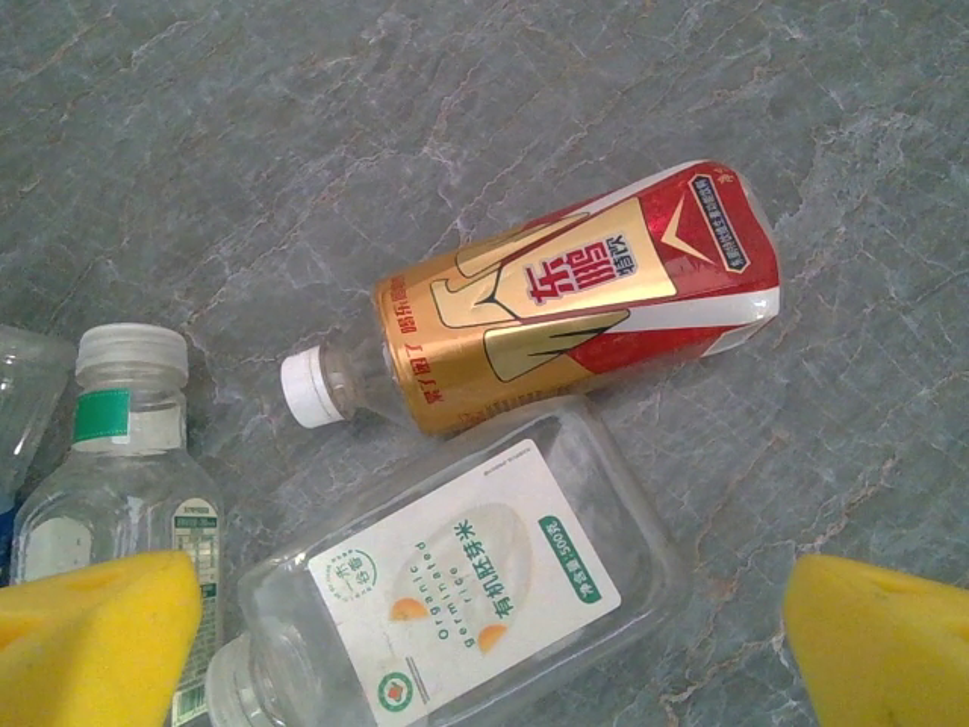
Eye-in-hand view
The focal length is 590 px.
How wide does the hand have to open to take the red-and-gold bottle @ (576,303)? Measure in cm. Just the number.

6.0

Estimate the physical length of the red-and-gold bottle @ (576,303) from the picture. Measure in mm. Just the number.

180

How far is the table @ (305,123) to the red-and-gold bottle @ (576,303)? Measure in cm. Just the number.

19.4

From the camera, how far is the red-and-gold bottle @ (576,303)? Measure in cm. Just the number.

19.9

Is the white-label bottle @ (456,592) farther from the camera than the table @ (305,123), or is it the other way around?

table

